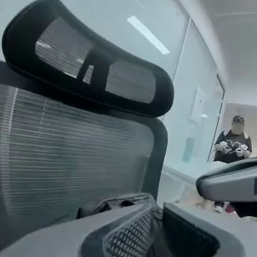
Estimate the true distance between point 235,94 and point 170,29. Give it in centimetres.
about 243.2 centimetres
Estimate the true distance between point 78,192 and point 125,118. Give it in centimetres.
about 21.6 centimetres
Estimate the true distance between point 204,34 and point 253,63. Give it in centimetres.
about 209.1 centimetres
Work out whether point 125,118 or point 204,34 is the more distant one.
point 204,34
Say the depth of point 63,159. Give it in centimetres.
about 25.9 centimetres
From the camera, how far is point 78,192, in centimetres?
about 26.8 centimetres
